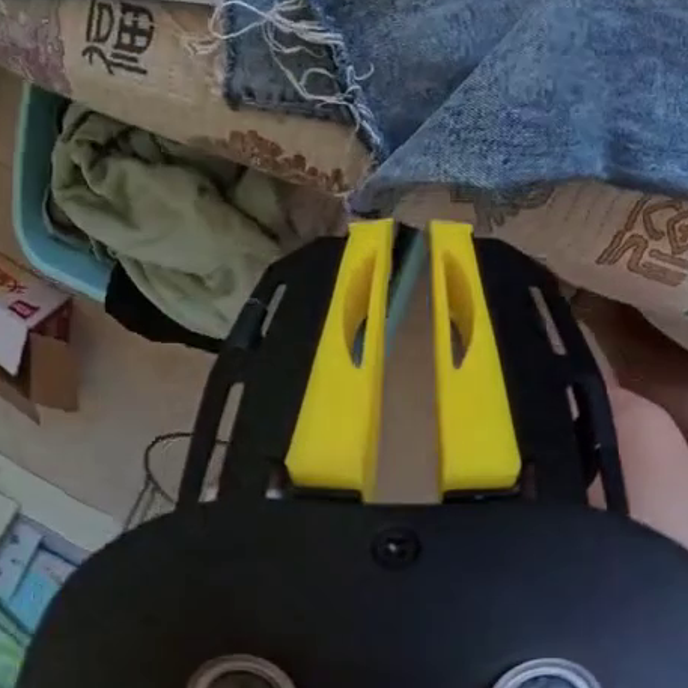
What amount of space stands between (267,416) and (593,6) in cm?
21.4

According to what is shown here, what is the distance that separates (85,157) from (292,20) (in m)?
0.346

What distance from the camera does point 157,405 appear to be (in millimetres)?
1058

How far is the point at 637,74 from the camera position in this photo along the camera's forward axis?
0.471 feet

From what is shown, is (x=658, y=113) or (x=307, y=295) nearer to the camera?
(x=307, y=295)

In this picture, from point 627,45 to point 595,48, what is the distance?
0.020m

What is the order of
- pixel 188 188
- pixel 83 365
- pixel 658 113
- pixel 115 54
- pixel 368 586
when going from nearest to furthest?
1. pixel 368 586
2. pixel 658 113
3. pixel 115 54
4. pixel 188 188
5. pixel 83 365

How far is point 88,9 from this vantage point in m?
0.179

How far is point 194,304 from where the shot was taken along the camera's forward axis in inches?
17.42

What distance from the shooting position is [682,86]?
142 mm

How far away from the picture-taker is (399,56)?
16.8cm

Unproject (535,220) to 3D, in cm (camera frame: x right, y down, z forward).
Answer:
(11.5, -7.0, 22.8)

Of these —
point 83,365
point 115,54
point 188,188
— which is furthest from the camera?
point 83,365

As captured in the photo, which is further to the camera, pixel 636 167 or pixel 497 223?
pixel 497 223

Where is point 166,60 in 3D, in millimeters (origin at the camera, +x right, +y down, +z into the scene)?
(-112, -156, 200)

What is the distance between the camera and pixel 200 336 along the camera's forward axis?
18.92 inches

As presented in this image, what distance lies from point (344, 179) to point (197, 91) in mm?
105

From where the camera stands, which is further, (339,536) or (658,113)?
(658,113)

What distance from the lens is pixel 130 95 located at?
0.224 metres

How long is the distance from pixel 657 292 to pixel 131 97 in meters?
0.380

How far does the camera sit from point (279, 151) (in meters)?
0.237

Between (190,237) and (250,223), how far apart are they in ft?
0.193

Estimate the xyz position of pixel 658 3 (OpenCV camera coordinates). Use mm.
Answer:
(157, -159, 122)
